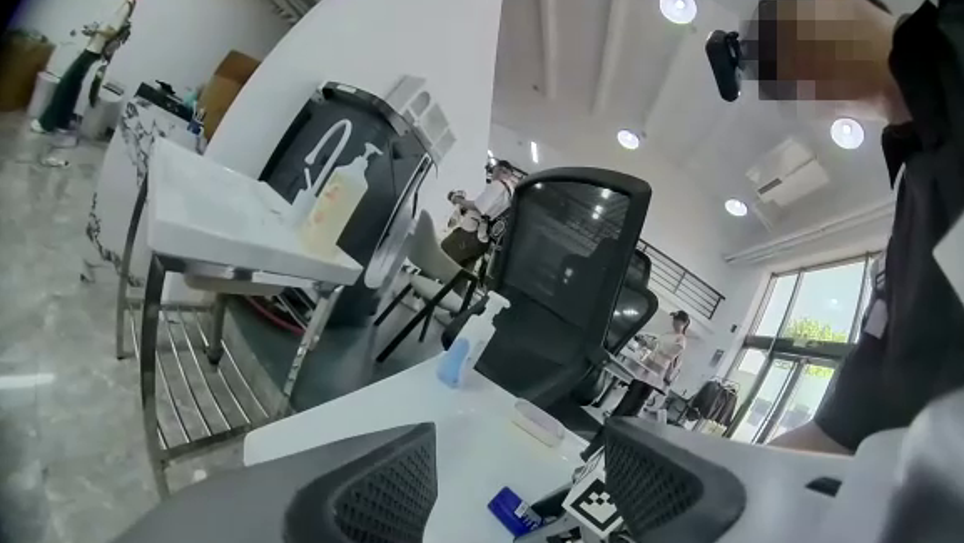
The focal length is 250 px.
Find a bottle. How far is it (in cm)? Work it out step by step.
Location: (478, 333)
Endpoints: (443, 382), (503, 297)
Apparent size = sqrt((503 - 443)^2 + (382 - 297)^2) = 104 px
True size ≈ 16.4 cm
Depth = focal length * true size / apparent size = 250 * 16.4 / 104 = 39.4 cm
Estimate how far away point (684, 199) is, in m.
5.601
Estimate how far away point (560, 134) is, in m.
6.105
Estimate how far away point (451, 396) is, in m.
0.371
